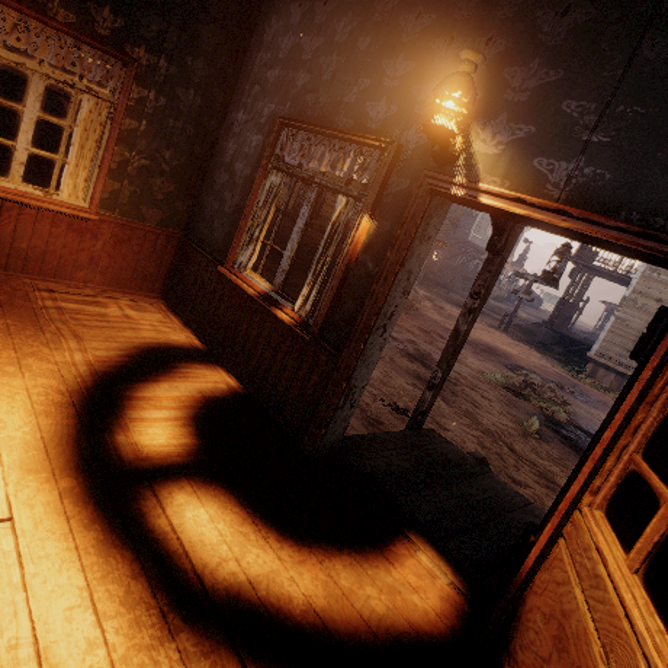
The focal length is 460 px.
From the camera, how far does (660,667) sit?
1550 mm

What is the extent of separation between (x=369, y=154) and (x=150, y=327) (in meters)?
2.73

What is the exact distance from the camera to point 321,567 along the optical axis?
275 centimetres

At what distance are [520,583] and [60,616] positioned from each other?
7.26ft

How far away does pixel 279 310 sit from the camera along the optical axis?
161 inches

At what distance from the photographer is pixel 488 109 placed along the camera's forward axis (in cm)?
302

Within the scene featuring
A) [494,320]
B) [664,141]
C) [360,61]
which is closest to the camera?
[664,141]

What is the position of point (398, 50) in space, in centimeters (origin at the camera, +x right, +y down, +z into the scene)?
(49, -222, 353)

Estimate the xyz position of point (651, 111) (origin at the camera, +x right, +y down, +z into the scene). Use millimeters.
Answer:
(1583, -1138, 2455)

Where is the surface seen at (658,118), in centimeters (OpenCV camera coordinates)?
(160, -109, 243)

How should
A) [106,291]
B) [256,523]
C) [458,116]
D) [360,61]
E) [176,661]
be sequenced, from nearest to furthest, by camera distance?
[176,661] → [256,523] → [458,116] → [360,61] → [106,291]

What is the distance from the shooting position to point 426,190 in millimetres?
3184

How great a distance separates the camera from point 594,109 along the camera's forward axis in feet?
8.61

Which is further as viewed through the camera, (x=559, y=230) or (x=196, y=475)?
(x=196, y=475)

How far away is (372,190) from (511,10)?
1402mm

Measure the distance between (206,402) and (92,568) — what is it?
5.73 ft

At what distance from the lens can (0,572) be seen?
6.15ft

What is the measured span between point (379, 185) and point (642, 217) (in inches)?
64.9

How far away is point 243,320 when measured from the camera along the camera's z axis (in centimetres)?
452

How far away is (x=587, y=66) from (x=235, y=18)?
372 centimetres

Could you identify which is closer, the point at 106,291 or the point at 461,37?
the point at 461,37

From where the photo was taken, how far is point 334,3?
13.3 feet

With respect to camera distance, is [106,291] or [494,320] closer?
[106,291]
